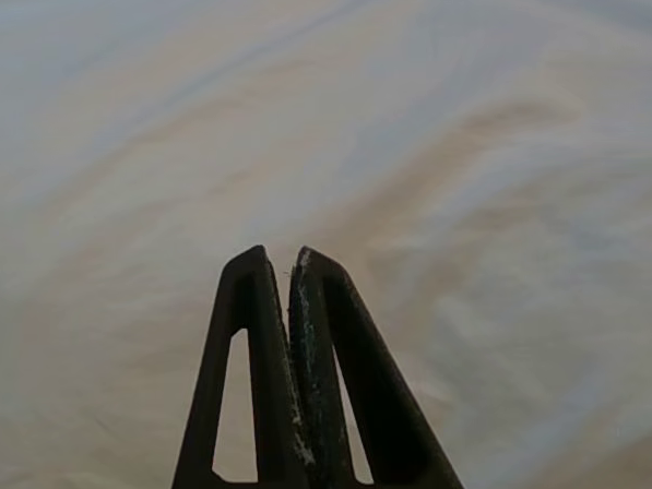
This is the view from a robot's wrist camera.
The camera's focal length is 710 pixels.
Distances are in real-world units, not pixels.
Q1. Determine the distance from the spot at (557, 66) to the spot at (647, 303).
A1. 138 millimeters

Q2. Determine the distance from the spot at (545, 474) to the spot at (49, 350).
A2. 224 millimeters

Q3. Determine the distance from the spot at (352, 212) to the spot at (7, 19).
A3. 251 millimeters

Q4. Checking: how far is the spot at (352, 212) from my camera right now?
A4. 332 millimeters

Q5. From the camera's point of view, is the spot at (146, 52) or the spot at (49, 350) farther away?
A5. the spot at (146, 52)

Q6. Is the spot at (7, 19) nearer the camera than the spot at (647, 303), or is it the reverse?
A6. the spot at (647, 303)

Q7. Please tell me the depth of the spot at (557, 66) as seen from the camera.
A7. 384 millimeters

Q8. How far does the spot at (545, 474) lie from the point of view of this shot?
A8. 313 millimeters

